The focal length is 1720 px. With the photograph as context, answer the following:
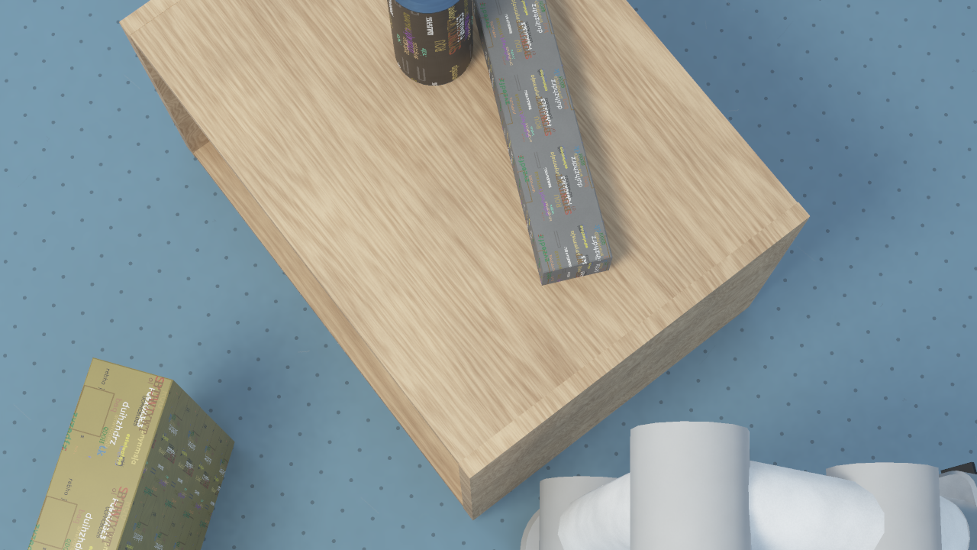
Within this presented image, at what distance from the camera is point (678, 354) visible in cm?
133.2

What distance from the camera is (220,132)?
114.4cm

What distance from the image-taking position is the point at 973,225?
4.628 ft

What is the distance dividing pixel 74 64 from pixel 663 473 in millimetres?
745

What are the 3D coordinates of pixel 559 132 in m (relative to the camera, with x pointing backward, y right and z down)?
(-1.107, 0.046, -0.092)

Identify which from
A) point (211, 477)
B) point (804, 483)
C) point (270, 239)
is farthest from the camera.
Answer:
point (270, 239)

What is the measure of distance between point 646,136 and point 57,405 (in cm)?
54.3

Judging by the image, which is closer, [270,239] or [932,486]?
[932,486]

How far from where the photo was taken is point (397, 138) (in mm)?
1143

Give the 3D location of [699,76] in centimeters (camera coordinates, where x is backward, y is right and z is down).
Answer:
(-144.1, 17.7, -16.6)

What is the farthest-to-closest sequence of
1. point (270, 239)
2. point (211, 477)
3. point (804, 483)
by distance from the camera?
1. point (270, 239)
2. point (211, 477)
3. point (804, 483)

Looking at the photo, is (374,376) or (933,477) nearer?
(933,477)

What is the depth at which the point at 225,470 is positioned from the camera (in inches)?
53.52

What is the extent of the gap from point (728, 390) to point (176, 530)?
45.0cm

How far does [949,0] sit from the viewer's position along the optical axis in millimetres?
1458

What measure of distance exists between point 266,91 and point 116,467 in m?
0.268

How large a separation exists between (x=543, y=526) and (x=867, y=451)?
1.098 ft

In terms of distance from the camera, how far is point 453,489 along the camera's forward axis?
1346 mm

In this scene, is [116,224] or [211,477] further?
[116,224]

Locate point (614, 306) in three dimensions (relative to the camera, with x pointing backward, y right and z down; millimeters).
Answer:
(-1116, 82, 21)

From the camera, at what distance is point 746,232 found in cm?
112.8

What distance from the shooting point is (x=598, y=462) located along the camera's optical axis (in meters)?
1.364

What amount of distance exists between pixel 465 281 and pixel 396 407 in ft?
0.880
